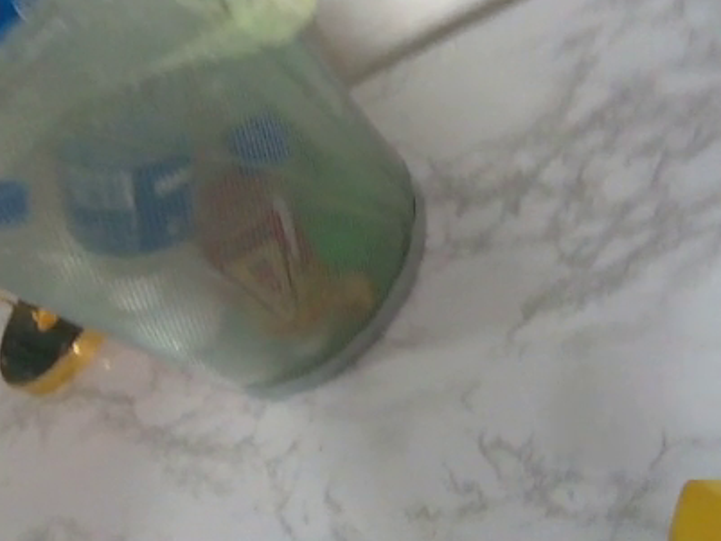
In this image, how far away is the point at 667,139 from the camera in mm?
416

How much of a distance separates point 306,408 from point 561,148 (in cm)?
23.6

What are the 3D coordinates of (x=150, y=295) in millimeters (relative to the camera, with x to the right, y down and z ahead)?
(-108, 13, 359)

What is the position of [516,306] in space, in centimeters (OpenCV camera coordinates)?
(9.0, 2.1, 41.8)

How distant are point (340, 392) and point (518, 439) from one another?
0.409 feet

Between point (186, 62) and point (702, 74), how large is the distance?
1.003 ft

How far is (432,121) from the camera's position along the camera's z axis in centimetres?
53.2

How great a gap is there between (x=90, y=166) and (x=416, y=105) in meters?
0.317

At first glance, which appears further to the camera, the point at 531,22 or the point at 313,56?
the point at 531,22

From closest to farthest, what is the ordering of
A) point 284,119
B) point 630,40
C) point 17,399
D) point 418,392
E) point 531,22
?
point 284,119 < point 418,392 < point 630,40 < point 531,22 < point 17,399

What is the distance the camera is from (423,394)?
42.5 cm

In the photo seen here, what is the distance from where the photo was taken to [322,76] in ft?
1.292

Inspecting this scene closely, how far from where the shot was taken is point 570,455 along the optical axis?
362mm

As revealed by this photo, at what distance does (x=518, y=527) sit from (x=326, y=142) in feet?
0.725

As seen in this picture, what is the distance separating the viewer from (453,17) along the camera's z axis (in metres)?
0.579

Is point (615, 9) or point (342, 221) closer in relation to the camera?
point (342, 221)

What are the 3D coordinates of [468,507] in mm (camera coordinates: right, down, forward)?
(56, 124, 378)

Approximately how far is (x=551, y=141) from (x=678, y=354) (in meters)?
0.167

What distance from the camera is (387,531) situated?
397mm

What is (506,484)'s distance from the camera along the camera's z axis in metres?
0.373

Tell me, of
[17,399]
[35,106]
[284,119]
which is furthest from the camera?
[17,399]

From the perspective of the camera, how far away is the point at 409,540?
1.271 feet

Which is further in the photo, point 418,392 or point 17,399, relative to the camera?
point 17,399
